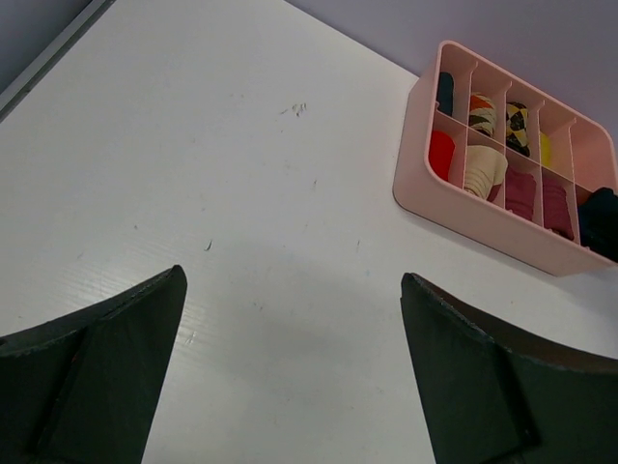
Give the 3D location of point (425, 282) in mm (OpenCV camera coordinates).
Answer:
(40, 16, 128)

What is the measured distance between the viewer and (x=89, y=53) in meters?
0.40

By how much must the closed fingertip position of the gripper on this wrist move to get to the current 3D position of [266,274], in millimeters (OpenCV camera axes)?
(-36, 22, 233)

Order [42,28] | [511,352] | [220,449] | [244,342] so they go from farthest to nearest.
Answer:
[42,28], [244,342], [220,449], [511,352]

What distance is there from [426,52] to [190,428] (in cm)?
56.1

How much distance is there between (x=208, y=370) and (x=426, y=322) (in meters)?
0.27

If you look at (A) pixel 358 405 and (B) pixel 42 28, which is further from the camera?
(B) pixel 42 28

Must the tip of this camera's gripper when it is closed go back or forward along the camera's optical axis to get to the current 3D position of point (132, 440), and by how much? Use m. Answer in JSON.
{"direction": "back", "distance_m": 0.043}

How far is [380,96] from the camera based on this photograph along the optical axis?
0.53m

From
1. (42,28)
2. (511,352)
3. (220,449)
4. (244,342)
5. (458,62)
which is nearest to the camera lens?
(511,352)

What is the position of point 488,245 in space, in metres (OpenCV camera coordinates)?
(0.236, 0.014, 0.492)

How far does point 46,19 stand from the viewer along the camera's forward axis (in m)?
0.40

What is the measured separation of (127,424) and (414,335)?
93 millimetres

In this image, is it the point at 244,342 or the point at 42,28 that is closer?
the point at 244,342

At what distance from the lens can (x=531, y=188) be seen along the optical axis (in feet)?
1.57

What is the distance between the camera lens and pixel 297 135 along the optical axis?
0.46 meters

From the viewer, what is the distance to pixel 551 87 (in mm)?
541

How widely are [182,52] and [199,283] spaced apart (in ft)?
0.92

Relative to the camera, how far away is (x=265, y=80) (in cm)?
47.1

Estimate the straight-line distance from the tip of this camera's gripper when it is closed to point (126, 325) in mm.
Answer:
65

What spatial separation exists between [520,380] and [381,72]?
556 mm

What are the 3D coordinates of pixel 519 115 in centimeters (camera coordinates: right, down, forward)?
(29.5, -16.6, 52.2)

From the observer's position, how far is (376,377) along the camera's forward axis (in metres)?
0.38

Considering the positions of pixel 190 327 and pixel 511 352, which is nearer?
pixel 511 352

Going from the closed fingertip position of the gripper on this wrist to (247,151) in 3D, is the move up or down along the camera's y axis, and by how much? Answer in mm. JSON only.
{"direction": "up", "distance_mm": 111}

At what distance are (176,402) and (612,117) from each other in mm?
686

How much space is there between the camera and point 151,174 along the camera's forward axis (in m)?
0.38
